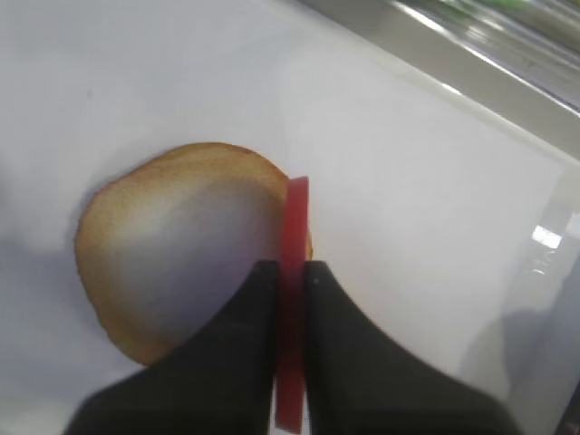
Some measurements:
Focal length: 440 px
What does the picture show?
A dark two-fingered gripper is at a thin red item, with a round, tan-edged item with a pale middle beneath it.

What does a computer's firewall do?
Filters network traffic

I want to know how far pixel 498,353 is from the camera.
22.9 centimetres

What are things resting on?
A plain white surface

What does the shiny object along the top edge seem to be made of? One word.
Metal

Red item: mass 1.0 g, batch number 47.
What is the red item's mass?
1.0 g

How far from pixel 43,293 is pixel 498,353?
21.8 centimetres

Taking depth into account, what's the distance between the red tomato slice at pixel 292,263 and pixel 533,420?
18.2 centimetres

